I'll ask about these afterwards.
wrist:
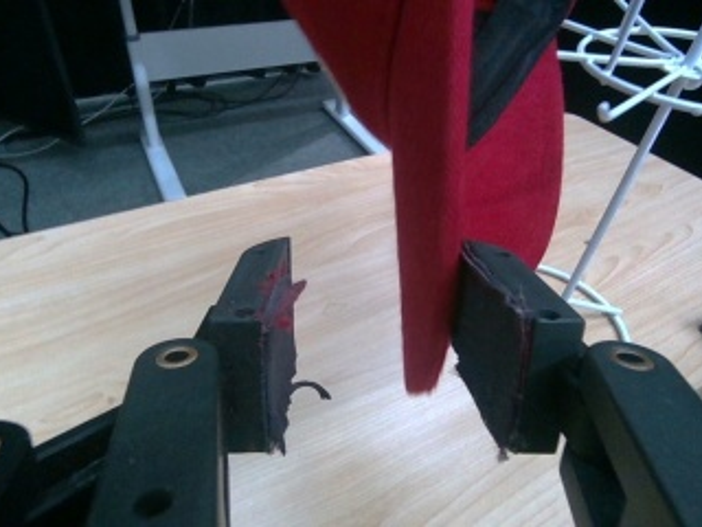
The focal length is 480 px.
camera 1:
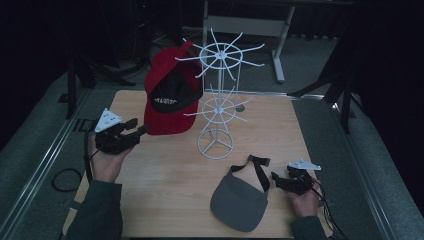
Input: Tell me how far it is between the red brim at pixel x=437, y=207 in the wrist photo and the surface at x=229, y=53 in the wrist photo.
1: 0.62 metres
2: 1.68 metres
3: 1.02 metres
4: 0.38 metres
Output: 2
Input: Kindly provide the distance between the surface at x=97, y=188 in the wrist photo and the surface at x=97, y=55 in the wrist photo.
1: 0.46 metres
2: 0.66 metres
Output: 2
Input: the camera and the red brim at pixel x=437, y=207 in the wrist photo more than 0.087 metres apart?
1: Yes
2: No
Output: 1
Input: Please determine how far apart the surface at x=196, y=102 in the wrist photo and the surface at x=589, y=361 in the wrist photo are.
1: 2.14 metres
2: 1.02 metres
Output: 1
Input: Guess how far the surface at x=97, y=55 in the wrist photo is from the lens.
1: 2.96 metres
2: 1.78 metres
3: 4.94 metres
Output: 2
